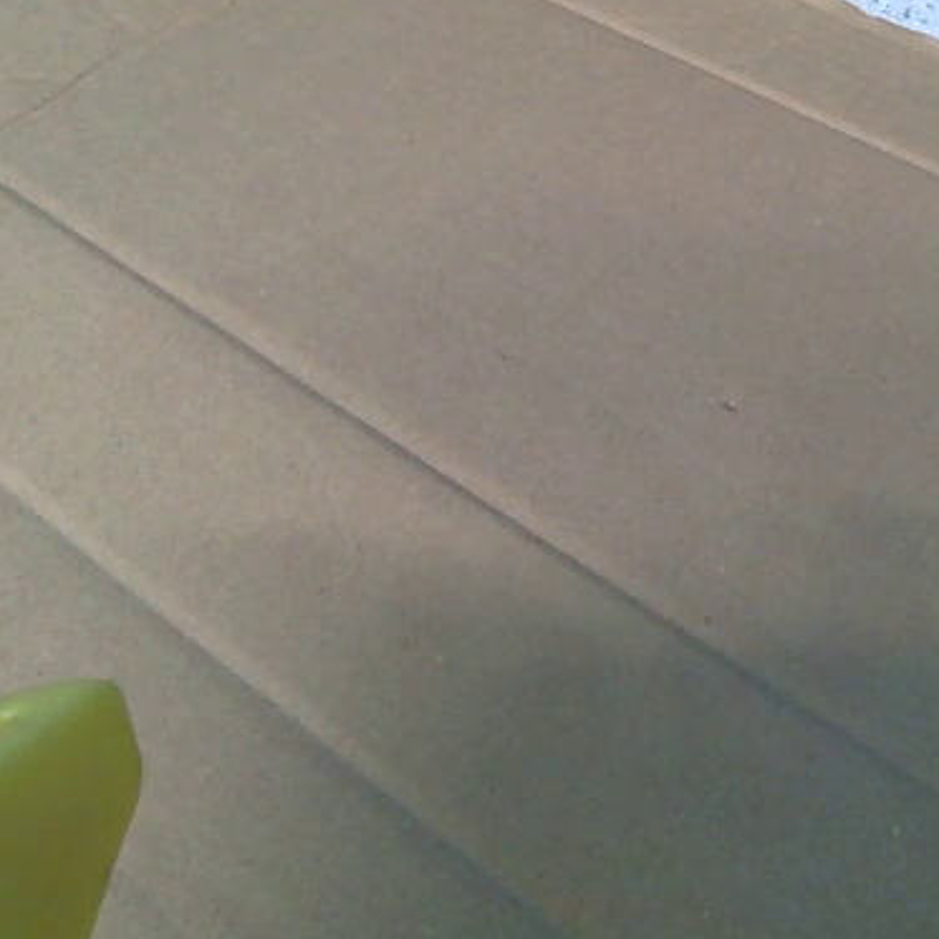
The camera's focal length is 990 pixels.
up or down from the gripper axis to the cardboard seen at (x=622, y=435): down
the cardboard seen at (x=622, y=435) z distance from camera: 209 millimeters
